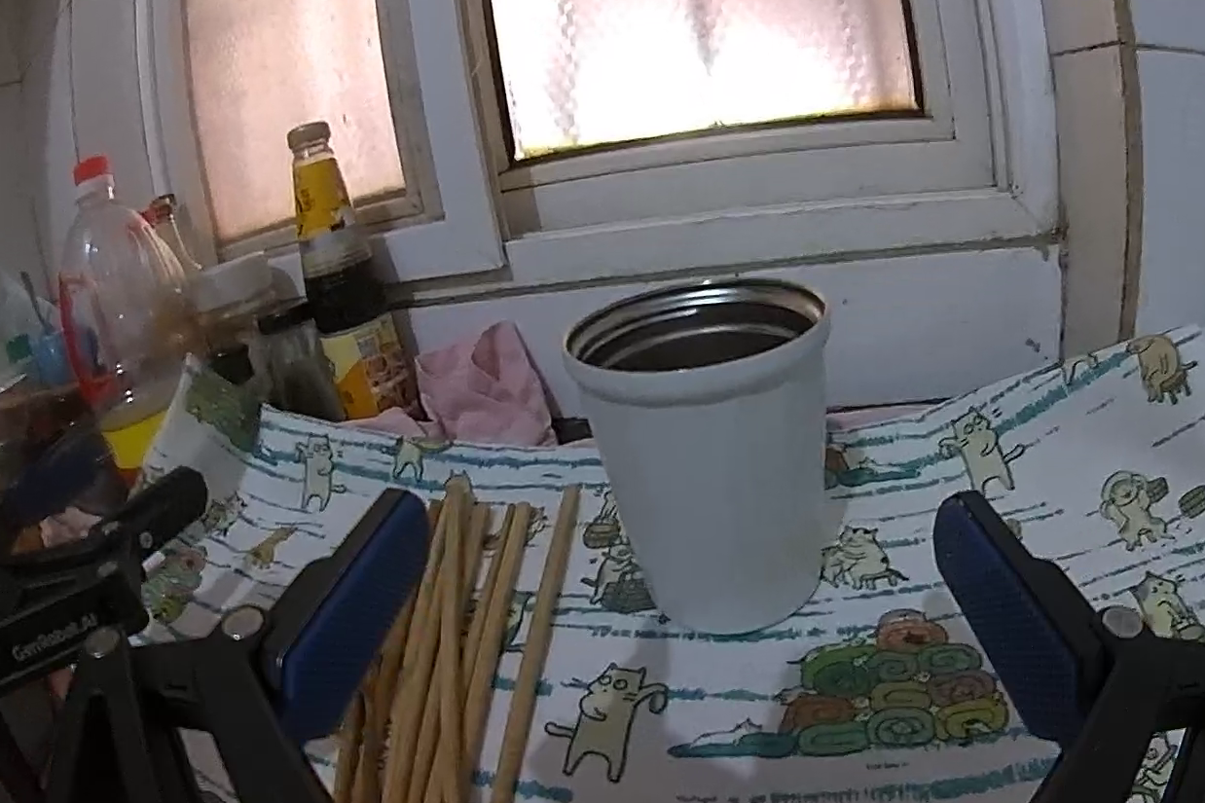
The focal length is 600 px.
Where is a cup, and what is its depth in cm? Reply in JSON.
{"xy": [713, 463], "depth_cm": 17.3}
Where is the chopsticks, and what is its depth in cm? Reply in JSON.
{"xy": [465, 668], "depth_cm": 19.7}
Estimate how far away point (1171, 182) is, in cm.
20.3
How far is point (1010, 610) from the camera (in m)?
0.073
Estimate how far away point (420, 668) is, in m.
0.196
